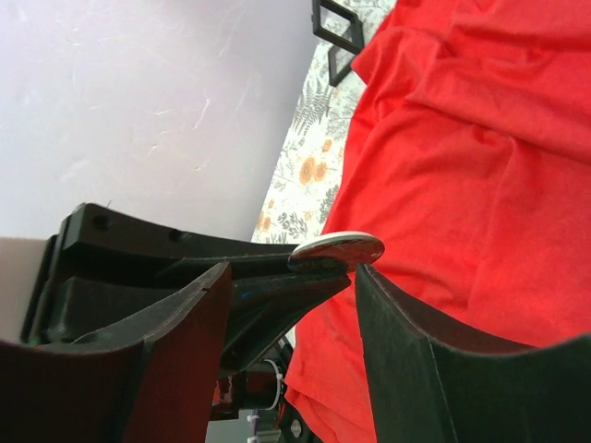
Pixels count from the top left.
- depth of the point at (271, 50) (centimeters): 63.8
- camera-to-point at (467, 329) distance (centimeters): 8.2
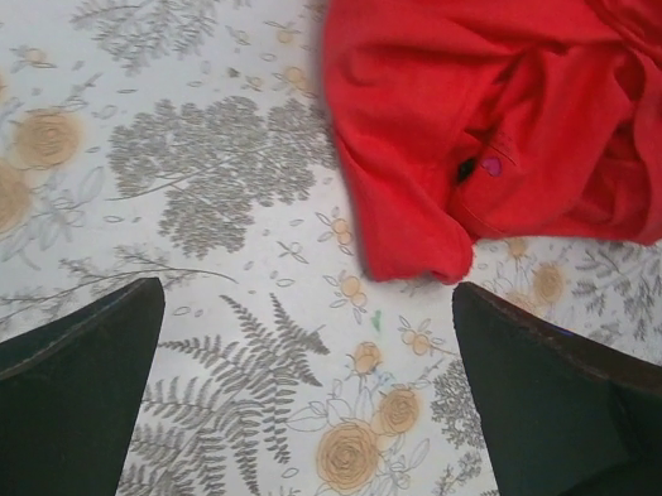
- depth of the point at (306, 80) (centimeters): 29.8
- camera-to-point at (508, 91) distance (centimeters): 31.8
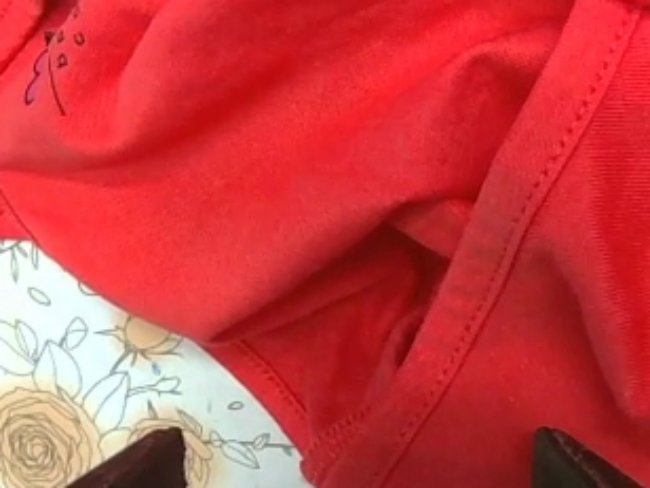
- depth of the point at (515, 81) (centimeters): 14.1
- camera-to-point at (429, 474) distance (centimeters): 15.4
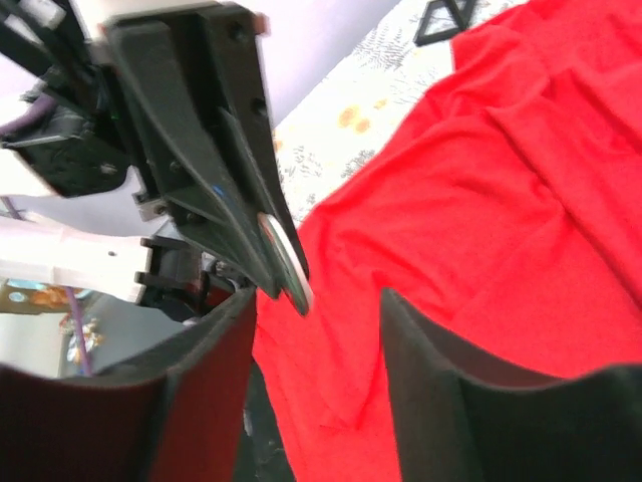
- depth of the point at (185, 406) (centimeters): 6.9
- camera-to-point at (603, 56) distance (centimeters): 34.9
